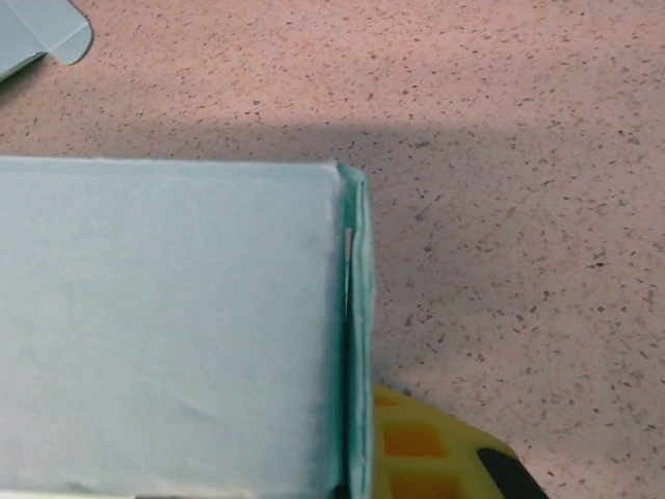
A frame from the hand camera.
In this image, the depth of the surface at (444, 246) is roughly 19.6 cm.
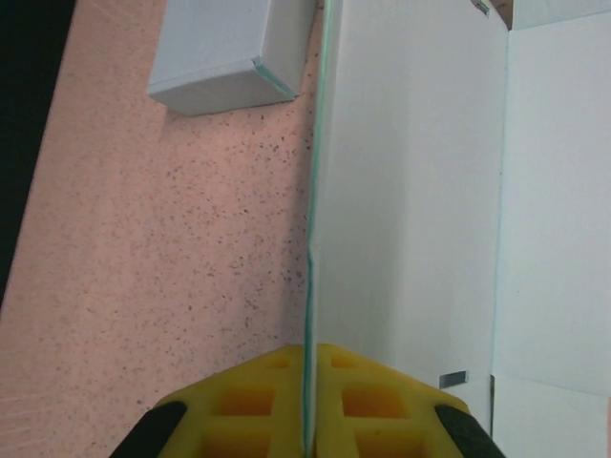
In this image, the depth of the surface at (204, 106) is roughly 26.7 cm.
